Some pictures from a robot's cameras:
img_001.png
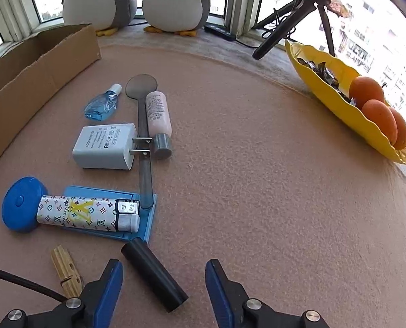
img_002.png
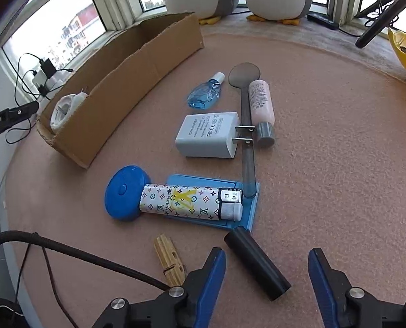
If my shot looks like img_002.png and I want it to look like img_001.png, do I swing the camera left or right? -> right
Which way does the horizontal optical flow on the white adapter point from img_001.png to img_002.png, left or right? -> right
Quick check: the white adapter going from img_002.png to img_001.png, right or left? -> left
